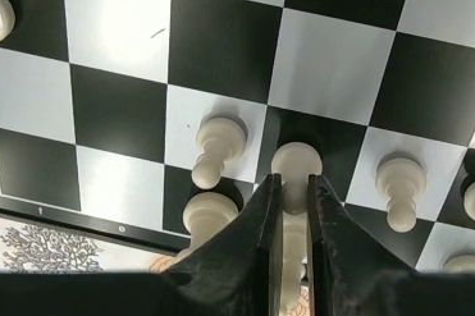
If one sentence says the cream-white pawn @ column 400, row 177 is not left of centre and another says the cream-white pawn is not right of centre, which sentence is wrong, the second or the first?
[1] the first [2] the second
2

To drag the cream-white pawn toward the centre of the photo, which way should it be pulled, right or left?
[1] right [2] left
2

